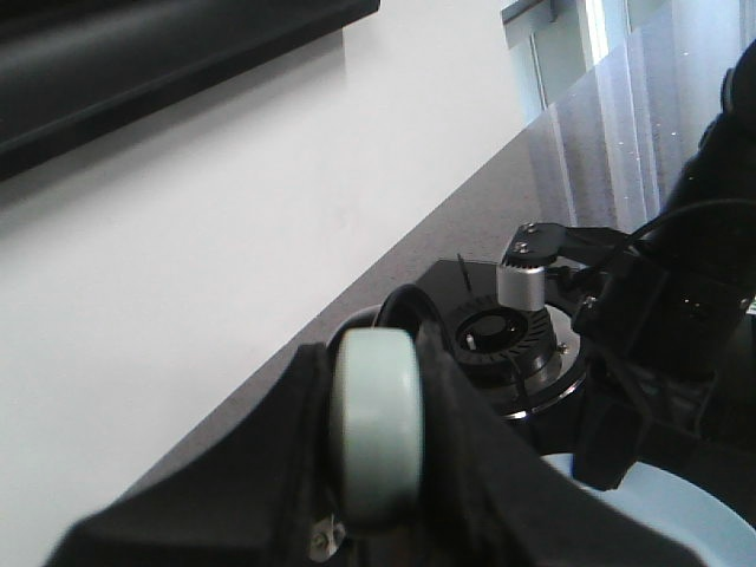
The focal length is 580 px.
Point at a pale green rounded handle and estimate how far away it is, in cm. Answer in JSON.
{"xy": [376, 431], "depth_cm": 8.9}
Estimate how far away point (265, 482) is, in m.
0.066
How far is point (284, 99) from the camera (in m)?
0.670
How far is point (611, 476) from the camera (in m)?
0.328
